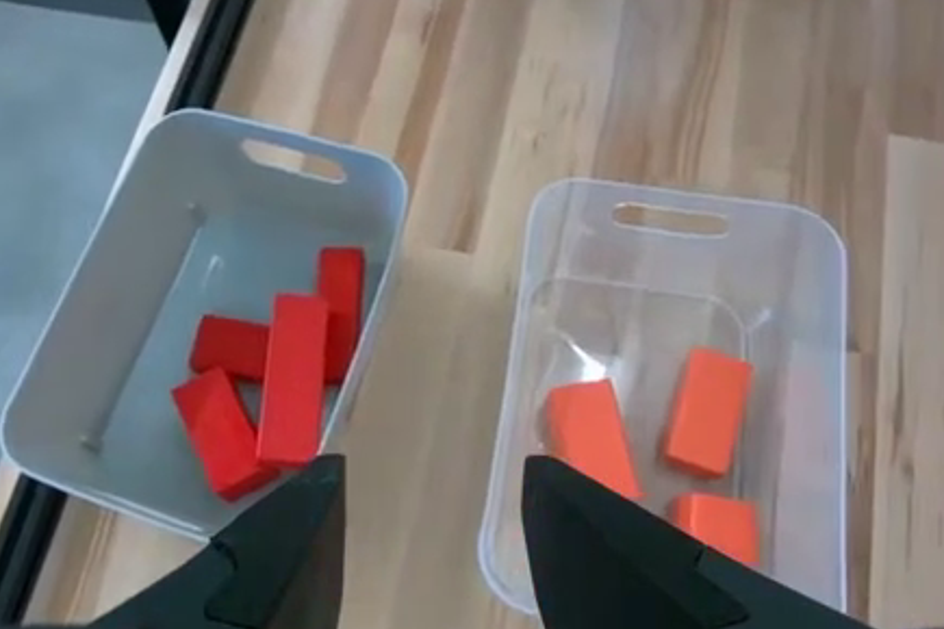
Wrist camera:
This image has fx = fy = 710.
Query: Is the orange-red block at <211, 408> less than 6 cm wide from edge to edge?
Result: Yes
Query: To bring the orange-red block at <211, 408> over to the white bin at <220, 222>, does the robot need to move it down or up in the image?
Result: Up
